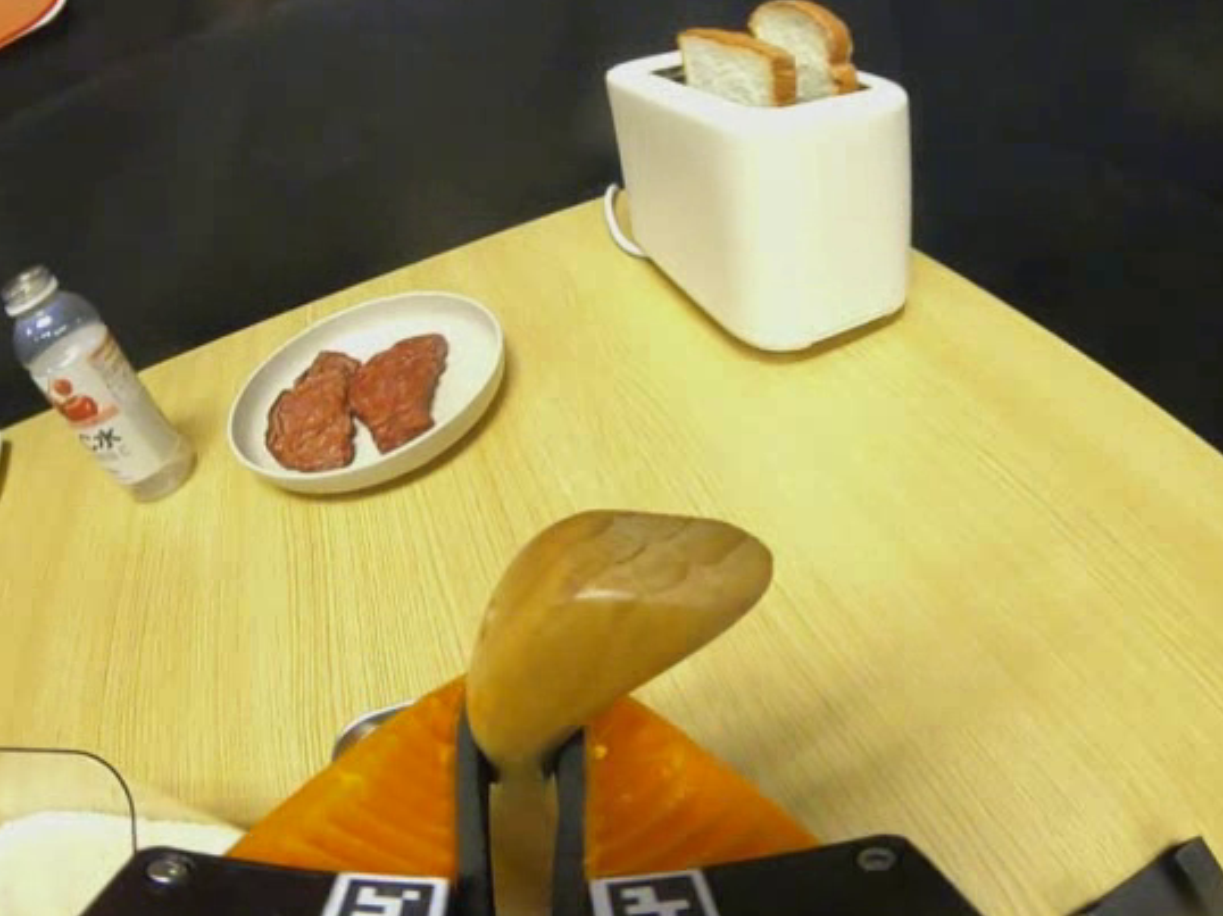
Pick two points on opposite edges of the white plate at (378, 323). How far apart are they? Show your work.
True span ≈ 20.7 cm
Opposite edges: (234, 453), (502, 338)
Span in pixels = √((502 − 234)² + (453 − 338)²) = 292 px
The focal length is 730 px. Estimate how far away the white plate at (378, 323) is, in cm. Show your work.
Depth = focal length × true span ÷ span in pixels = 730 × 20.7 ÷ 292 = 51.8 cm
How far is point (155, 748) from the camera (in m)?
0.293
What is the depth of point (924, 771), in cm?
19.1
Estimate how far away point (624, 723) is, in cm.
11.2
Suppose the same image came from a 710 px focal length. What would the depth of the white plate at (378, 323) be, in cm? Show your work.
Depth = focal length × true span ÷ span in pixels = 710 × 20.7 ÷ 292 = 50.3 cm
